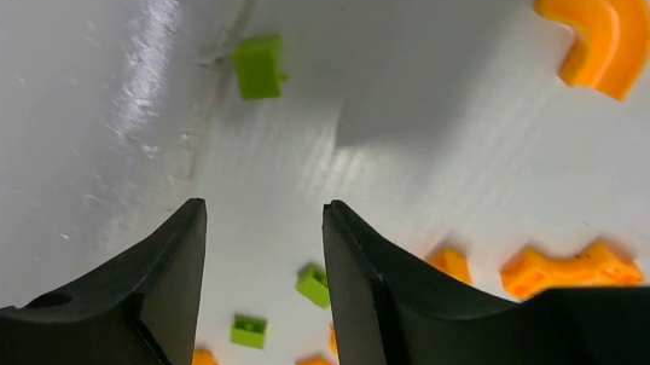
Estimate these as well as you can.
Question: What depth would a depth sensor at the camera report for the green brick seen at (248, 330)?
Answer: about 8.4 inches

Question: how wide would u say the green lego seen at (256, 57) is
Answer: about 0.5 inches

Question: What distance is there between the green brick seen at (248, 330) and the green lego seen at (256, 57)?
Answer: about 5.1 inches

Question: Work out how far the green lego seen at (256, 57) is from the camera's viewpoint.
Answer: about 5.7 inches

